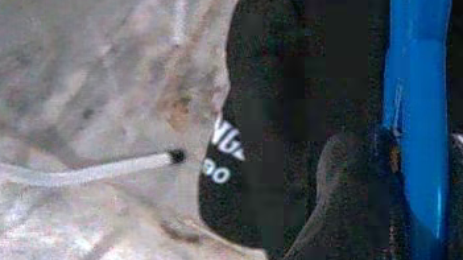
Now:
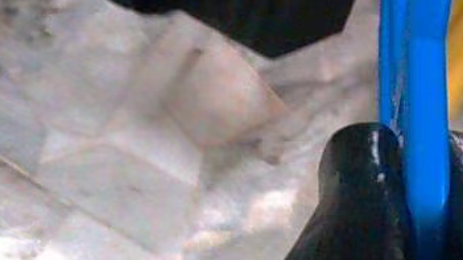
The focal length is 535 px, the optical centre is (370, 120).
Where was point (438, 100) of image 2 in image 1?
moved
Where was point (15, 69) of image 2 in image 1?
[198, 150]
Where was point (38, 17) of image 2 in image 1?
[207, 99]
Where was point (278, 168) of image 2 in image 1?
hidden
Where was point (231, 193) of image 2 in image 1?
hidden
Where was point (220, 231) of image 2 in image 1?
out of view
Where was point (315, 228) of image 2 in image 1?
on the gripper
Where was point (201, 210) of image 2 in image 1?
hidden
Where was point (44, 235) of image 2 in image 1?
out of view
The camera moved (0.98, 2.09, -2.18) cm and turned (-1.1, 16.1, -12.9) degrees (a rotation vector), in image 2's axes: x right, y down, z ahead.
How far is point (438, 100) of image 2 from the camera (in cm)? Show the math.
Same point in image 1: it moved, so can't triangulate
Estimated depth ≈ 7.5 cm
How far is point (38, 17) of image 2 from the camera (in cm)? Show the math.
Same point in image 1: (207, 99)
Lens distortion: small
With the camera's turn undone = (207, 99) rotated by (1.1, -16.1, 12.9) degrees = (35, 26)
Disparity in y = 26 − 17 = 9 px, too small to triangulate
Estimated depth ≈ 97.3 cm
